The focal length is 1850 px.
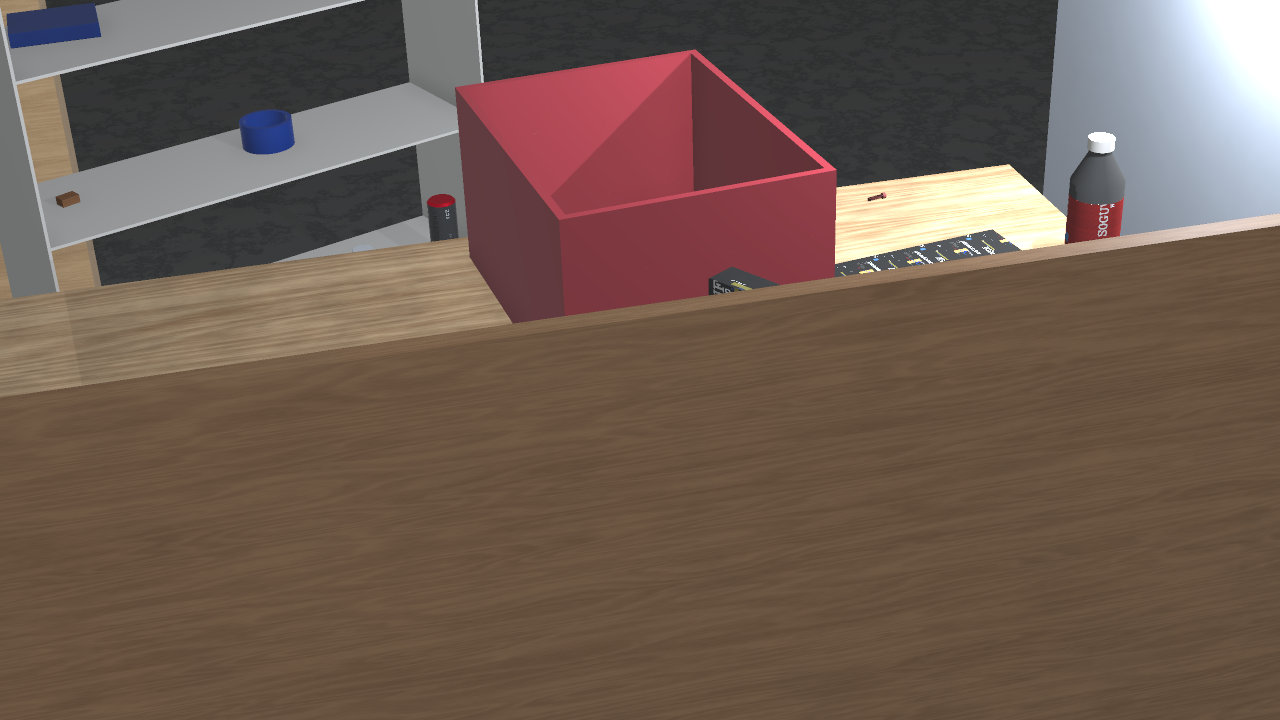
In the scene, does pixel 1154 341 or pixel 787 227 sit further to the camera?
pixel 787 227

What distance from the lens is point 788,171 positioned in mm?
2002

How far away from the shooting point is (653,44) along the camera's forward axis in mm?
5326

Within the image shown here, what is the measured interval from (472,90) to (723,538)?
2.881ft

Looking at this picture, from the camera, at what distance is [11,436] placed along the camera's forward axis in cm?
125.5

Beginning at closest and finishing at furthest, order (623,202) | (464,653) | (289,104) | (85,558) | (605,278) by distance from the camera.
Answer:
(85,558) < (464,653) < (605,278) < (623,202) < (289,104)

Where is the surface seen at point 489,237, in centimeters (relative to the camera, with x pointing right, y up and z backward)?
(-17.3, 14.1, -212.9)

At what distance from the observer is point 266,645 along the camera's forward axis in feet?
4.543

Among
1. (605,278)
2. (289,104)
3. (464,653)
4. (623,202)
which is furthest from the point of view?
(289,104)

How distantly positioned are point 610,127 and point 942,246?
1.386 ft

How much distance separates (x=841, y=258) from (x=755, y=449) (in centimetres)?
84.6

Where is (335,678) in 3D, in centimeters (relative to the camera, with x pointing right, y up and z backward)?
(-23.3, -24.4, -141.4)

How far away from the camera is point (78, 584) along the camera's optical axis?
4.335ft

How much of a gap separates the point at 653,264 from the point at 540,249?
0.123 m

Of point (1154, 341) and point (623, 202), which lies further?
point (623, 202)

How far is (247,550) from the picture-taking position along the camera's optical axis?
1.342 metres

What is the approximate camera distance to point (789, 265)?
6.350ft

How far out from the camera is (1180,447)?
4.955 ft

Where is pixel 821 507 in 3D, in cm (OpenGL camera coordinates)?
(14.2, -11.6, -145.0)

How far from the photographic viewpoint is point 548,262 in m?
1.891

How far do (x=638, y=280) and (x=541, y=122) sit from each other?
15.43 inches

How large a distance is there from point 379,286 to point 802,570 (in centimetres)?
88.1

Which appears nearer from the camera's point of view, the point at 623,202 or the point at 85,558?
the point at 85,558
